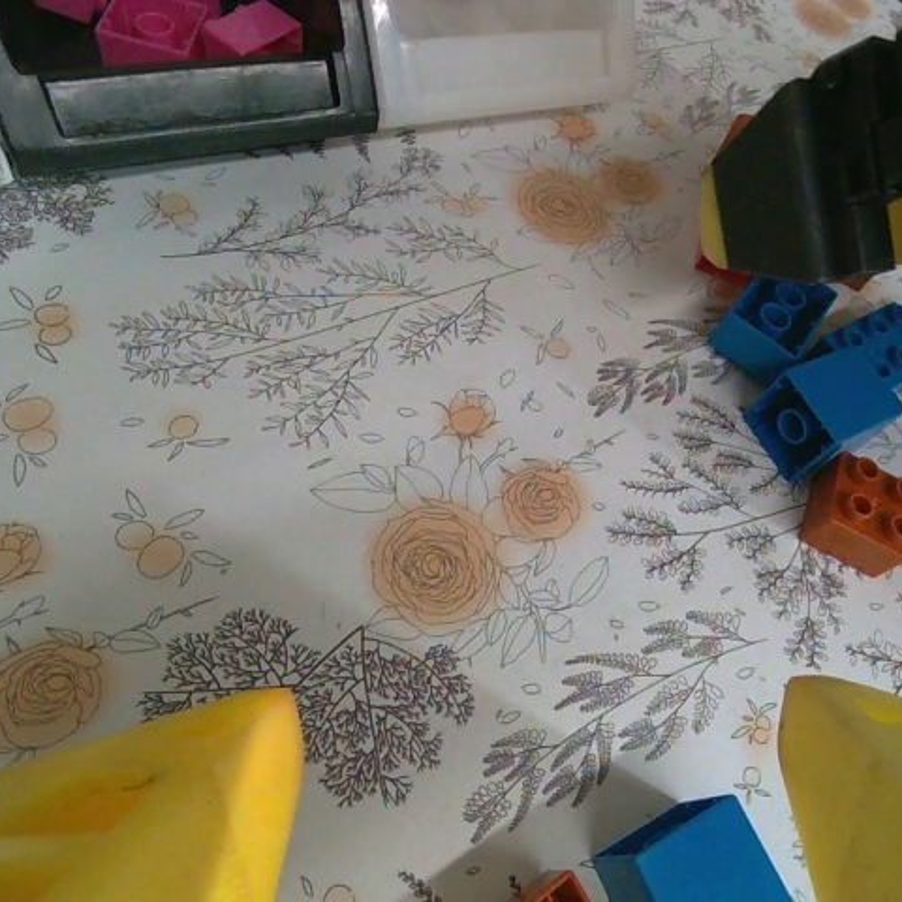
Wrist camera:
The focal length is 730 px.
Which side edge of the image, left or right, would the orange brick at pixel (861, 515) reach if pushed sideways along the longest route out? left
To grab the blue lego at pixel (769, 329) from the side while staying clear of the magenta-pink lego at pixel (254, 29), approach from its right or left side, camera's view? right
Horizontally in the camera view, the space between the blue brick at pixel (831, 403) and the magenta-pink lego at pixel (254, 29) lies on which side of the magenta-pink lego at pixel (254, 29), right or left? right
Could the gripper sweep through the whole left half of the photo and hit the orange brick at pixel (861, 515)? no
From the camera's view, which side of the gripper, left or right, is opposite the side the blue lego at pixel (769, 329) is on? left
